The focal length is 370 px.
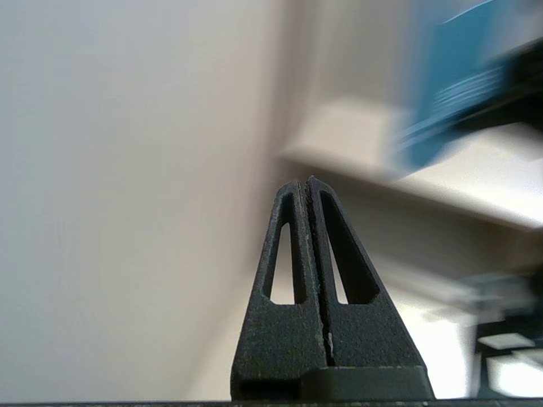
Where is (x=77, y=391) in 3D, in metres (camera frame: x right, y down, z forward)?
(-0.239, 0.232, 0.442)

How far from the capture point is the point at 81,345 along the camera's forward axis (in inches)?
16.99

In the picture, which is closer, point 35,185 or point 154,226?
point 35,185

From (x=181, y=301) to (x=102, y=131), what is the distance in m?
0.378

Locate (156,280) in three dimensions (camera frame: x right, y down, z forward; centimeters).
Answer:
(-18.1, 12.1, 57.3)

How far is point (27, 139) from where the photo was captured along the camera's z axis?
311 millimetres

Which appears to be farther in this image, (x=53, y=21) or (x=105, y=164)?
(x=105, y=164)

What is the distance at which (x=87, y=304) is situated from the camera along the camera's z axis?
427mm

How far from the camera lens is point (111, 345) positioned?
0.493 m

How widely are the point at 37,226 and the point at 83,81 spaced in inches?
5.77

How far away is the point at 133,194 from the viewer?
1.535 ft

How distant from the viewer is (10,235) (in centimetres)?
31.3

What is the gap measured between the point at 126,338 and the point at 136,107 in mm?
326

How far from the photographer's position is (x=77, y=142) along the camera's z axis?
36.4cm

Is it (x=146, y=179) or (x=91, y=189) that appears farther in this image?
(x=146, y=179)

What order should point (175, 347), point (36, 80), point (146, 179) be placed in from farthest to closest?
point (175, 347)
point (146, 179)
point (36, 80)

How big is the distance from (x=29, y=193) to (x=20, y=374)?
0.184m

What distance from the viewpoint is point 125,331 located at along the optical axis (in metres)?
0.519

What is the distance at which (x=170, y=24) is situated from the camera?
444mm

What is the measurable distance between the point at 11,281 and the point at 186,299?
388 mm

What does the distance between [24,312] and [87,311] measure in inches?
3.59

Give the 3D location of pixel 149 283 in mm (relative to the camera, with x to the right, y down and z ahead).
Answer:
(-187, 122, 553)

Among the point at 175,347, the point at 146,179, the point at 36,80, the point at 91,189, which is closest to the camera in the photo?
the point at 36,80
